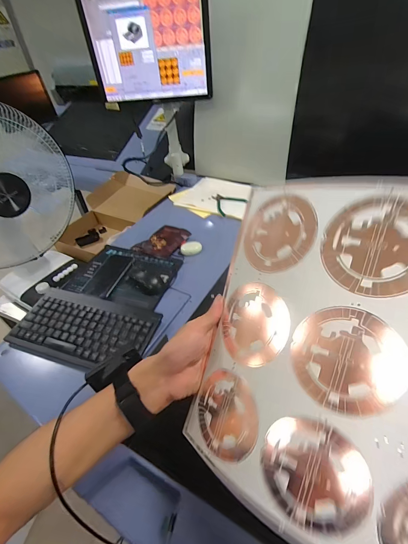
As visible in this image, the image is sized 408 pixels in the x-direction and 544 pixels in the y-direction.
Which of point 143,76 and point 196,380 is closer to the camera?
point 196,380

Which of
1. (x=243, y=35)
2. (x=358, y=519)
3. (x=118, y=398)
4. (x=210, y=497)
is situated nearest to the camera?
(x=358, y=519)

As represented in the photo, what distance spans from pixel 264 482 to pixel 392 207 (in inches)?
10.96

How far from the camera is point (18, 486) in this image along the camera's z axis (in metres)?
0.279

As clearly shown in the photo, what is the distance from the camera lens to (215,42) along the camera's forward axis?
791mm

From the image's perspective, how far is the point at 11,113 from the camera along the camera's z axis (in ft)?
2.496

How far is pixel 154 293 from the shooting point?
637 millimetres

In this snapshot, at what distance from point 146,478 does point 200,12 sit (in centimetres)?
107.0

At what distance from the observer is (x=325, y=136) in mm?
940

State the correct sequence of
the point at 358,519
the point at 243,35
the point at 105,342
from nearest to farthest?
1. the point at 358,519
2. the point at 105,342
3. the point at 243,35

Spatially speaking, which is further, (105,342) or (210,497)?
(105,342)

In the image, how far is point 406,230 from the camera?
9.09 inches

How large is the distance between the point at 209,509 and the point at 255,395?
0.244 meters

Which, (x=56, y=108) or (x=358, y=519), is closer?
(x=358, y=519)

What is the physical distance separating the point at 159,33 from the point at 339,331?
94.6 centimetres

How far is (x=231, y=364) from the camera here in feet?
1.022

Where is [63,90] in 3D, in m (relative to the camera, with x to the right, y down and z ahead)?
(-1.046, -1.355, 2.019)

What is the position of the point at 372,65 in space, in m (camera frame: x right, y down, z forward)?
(0.515, -0.629, 0.826)

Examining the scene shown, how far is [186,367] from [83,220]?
4.113ft

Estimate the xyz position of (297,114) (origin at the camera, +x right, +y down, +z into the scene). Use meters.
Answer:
(0.318, -0.535, 0.917)

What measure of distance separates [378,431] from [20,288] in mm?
1160

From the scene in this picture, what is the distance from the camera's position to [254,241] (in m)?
0.330

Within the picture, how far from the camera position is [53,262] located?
1135mm
